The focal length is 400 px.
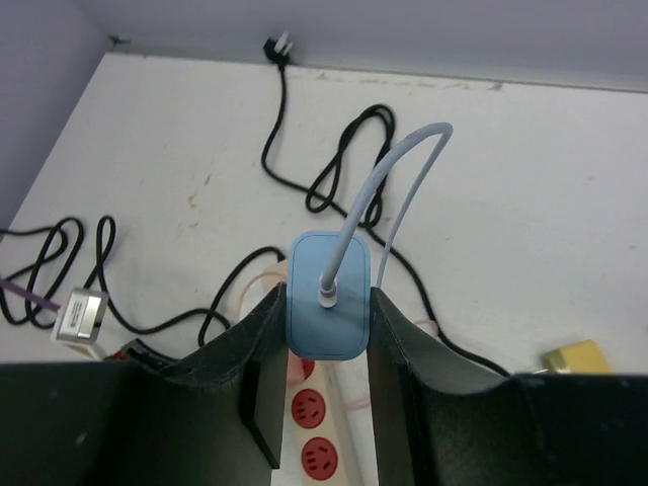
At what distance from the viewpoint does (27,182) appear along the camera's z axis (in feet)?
2.080

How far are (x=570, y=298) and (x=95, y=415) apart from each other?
1.443 feet

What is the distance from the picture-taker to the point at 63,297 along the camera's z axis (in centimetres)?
53.6

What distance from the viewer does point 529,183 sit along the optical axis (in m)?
0.439

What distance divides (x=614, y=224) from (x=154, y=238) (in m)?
0.543

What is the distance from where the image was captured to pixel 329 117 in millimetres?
530

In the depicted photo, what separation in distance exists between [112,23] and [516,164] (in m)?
0.695

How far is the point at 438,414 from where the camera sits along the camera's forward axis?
0.053m

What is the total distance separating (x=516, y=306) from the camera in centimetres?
40.0

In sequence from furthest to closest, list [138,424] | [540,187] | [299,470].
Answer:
[540,187]
[299,470]
[138,424]

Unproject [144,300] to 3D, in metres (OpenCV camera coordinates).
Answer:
(-0.239, 0.065, 0.503)

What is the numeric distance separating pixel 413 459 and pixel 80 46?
85.6cm

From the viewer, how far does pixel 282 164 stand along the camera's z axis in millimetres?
522

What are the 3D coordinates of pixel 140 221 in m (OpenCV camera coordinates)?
(-0.265, -0.039, 0.547)

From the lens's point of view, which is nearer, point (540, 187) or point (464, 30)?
point (540, 187)

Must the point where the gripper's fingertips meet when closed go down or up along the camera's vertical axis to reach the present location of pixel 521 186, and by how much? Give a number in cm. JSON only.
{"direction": "up", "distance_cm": 8.7}

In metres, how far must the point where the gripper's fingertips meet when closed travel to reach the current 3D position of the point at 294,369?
0.271

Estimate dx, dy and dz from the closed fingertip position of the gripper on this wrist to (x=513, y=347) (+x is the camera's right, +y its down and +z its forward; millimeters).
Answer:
(180, 79, 239)

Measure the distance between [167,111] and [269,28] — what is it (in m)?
0.198

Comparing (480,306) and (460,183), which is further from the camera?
(460,183)

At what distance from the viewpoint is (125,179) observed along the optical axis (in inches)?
22.81

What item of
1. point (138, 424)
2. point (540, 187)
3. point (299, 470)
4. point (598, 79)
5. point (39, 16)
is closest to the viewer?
point (138, 424)

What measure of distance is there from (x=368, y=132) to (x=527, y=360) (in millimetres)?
320

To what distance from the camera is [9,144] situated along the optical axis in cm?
61.5

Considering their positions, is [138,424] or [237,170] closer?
[138,424]

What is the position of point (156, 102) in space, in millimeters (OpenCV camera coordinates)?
(-275, -229, 618)

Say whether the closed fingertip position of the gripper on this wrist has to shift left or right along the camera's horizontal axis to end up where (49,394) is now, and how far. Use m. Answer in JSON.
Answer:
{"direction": "left", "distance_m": 0.022}
